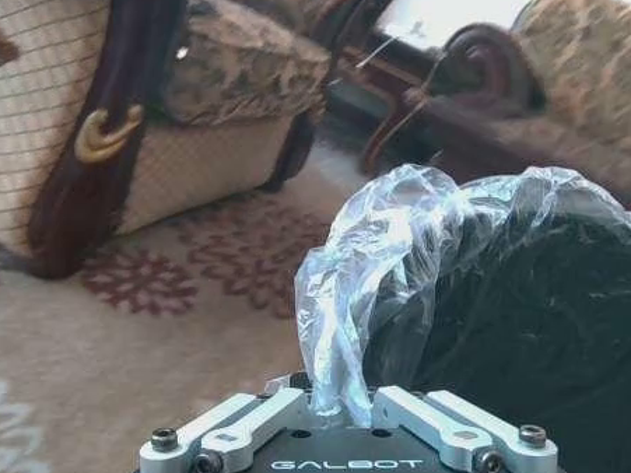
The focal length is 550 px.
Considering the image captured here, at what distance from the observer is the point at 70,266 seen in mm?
902

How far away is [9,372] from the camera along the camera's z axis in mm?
699

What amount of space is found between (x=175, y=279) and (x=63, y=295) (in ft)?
0.717

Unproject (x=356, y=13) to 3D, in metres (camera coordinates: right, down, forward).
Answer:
(0.102, -0.566, 1.420)

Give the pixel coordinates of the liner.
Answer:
(410, 234)

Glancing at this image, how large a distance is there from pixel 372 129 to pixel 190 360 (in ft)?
6.869

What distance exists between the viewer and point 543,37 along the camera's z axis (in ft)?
7.293

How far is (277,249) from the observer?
1.315 meters

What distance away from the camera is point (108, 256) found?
1.017 meters

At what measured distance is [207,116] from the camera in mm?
966

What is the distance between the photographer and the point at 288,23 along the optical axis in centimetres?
132.7

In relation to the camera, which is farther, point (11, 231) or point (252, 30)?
point (252, 30)

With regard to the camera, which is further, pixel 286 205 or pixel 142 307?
pixel 286 205

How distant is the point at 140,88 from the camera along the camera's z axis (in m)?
0.822

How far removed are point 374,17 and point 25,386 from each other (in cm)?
126.1

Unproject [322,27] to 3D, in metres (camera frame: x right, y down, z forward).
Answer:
(0.016, -0.498, 1.331)

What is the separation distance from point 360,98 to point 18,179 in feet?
7.047

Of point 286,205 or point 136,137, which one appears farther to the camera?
point 286,205
